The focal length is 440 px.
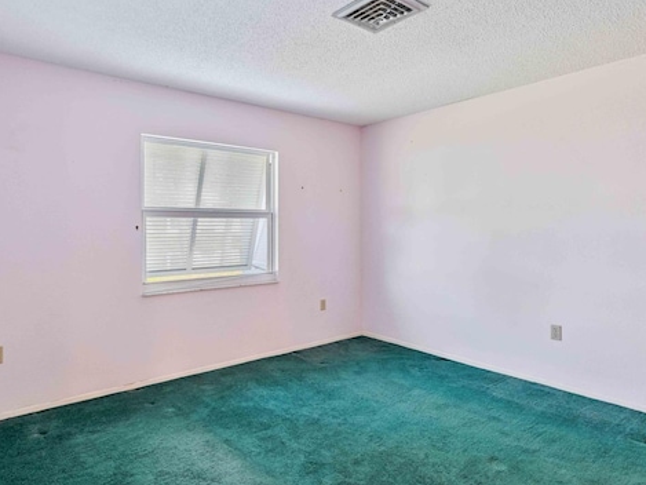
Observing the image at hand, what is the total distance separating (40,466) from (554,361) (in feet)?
11.1

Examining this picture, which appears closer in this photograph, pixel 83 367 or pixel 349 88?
pixel 83 367

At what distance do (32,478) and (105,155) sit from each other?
2013 millimetres

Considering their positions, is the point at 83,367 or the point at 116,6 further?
the point at 83,367

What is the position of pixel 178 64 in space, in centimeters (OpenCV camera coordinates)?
(-95, -117, 282)

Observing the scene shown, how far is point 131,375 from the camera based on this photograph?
317 cm

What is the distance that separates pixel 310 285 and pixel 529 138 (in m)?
2.28

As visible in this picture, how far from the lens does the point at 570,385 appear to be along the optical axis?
3.38 metres

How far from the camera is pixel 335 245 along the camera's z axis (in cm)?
464

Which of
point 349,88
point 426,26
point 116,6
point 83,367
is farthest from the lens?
point 349,88

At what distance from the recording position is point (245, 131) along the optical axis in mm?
3826

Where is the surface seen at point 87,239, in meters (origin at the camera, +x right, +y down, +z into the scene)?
(-1.63, -0.02, 2.93)

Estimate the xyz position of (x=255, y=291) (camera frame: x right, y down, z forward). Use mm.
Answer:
(-615, 439, 3964)

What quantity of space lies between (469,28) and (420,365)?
2634mm

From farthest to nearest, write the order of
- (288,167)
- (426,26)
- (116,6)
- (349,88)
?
1. (288,167)
2. (349,88)
3. (426,26)
4. (116,6)

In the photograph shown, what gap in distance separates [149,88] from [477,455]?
3191 millimetres

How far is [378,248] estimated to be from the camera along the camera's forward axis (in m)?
4.74

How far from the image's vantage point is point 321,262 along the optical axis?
452cm

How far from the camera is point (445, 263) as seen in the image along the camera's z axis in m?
4.16

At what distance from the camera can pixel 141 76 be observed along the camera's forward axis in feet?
9.93

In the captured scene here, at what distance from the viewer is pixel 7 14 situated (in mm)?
2081

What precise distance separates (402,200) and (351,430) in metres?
2.46

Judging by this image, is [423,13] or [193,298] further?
[193,298]
